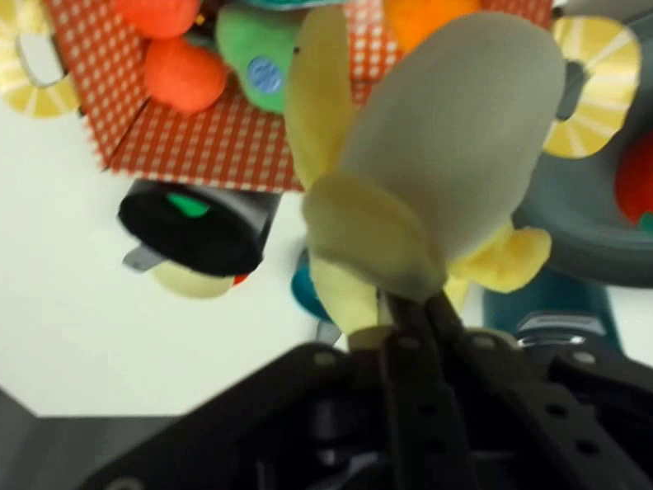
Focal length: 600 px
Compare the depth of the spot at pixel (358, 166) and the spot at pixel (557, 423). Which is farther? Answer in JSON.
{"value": "spot at pixel (358, 166)"}

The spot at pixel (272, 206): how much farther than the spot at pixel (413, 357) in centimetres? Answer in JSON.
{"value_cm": 33.4}

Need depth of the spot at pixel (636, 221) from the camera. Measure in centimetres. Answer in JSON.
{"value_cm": 41.2}

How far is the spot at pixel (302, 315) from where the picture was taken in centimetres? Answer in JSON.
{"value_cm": 66.0}

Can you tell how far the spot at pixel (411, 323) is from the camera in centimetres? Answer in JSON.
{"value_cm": 13.8}

